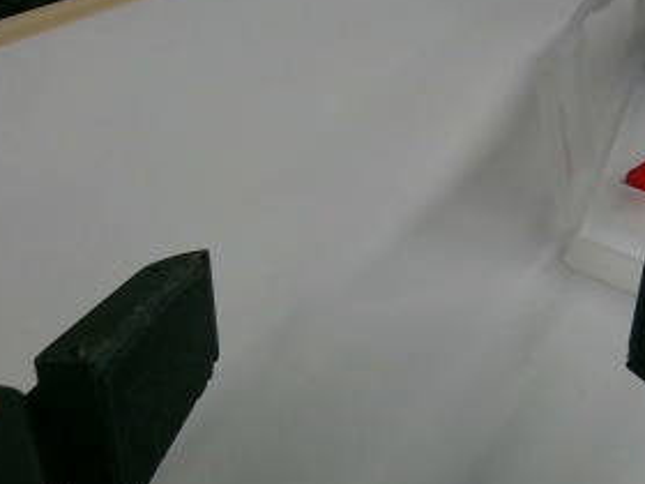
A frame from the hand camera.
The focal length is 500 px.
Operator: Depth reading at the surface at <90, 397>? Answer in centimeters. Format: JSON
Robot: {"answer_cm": 6.4}
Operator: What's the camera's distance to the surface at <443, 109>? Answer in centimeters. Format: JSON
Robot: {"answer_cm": 28.7}
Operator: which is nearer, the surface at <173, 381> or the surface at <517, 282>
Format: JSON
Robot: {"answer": "surface at <173, 381>"}
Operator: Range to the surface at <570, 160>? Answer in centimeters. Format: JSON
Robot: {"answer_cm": 19.2}
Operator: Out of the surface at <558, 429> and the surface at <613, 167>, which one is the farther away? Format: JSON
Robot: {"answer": "surface at <613, 167>"}
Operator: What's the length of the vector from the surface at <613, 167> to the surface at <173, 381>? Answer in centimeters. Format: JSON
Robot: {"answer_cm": 25.2}
